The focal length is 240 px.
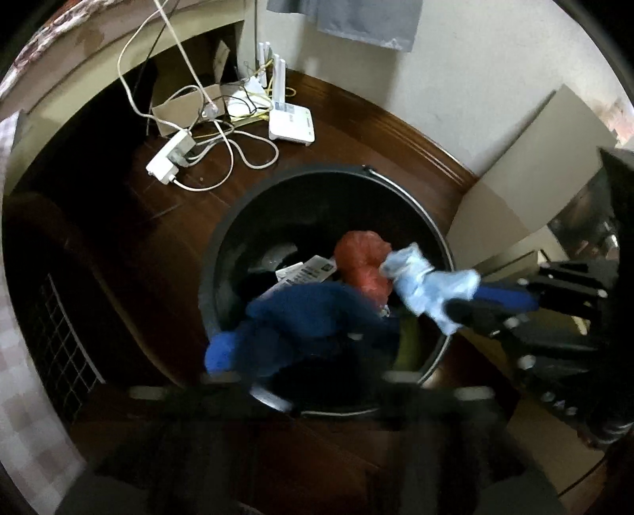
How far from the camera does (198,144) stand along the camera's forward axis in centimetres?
50.3

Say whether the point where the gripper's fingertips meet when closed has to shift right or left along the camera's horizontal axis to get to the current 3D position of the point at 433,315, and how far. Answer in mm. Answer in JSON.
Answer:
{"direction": "right", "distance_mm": 83}

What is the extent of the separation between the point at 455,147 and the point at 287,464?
801 mm

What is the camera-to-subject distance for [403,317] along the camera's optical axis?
11.13 inches

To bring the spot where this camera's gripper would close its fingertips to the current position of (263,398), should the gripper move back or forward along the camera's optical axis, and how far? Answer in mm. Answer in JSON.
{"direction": "forward", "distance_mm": 38}

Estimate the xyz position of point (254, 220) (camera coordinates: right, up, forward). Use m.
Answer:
(-0.060, 0.055, 0.254)

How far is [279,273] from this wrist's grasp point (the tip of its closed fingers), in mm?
269

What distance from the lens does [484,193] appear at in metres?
0.400

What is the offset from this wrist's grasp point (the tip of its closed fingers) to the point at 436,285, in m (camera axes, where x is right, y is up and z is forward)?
(0.079, 0.026, 0.008)

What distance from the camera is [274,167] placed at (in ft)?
1.709

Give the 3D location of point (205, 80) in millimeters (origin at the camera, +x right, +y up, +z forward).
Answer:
(-335, 612, 545)

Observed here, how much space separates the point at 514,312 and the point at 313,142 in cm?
58.6

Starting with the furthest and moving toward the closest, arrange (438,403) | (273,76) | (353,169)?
(273,76)
(353,169)
(438,403)

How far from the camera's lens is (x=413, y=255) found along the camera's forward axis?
6.16 inches

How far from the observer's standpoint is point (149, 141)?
52.1 cm

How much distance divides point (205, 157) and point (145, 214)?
20.0 centimetres

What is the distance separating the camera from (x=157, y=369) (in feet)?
0.968

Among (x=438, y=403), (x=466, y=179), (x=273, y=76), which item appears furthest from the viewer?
(x=466, y=179)

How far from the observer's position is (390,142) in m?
0.567

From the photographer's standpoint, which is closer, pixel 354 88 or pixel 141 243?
pixel 141 243

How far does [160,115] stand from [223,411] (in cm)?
69.5

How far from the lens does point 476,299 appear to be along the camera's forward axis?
0.417 ft

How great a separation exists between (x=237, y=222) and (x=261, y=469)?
1.434 feet

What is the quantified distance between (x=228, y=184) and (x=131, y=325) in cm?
35.5

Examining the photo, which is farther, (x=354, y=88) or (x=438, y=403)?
(x=354, y=88)

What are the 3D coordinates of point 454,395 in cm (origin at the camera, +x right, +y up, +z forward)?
(5.1, -4.4, 6.6)
